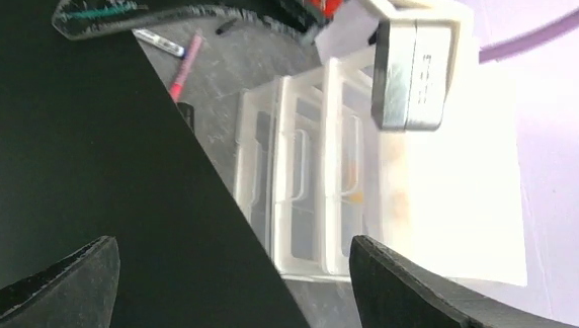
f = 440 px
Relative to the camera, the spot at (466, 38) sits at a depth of one hundred seventy-one millimetres.
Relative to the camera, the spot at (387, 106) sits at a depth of one hundred seventy-seven millimetres.
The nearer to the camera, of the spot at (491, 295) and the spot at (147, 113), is the spot at (147, 113).
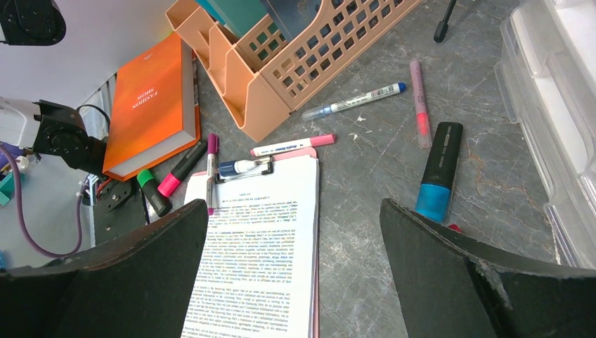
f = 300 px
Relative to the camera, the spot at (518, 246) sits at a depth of two hundred fifty-six millimetres.
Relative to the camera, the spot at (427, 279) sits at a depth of ninety-six millimetres.
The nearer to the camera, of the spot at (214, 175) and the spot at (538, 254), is the spot at (538, 254).
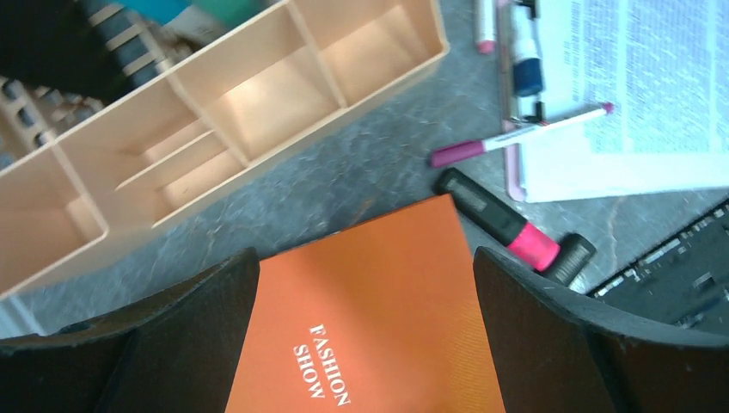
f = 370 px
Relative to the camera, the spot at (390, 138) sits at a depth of three hundred one millimetres.
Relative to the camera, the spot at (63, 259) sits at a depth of two hundred twenty-two millimetres.
